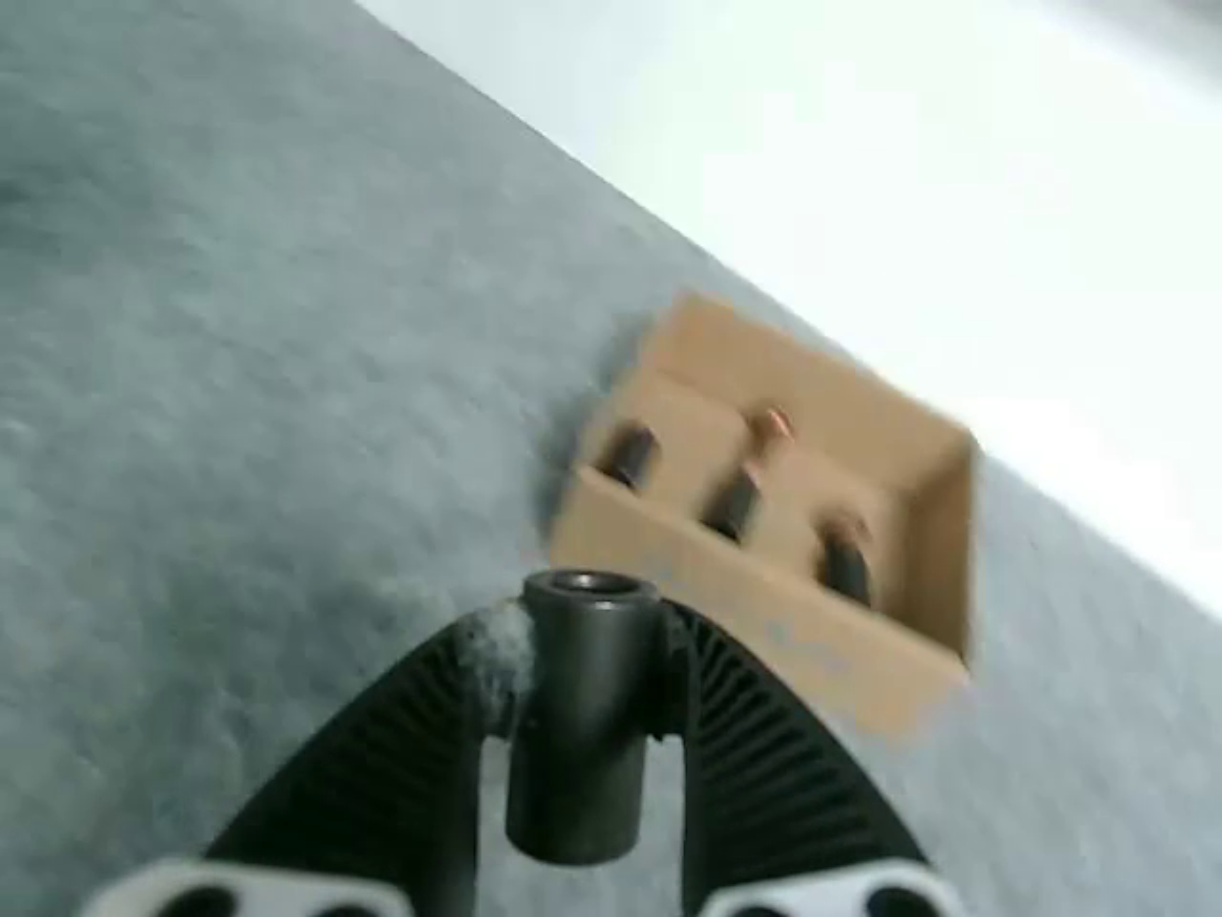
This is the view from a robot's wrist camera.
With the gripper opened to 1.6 in, will the upright black sleeve fit between the fingers? Answer: Yes
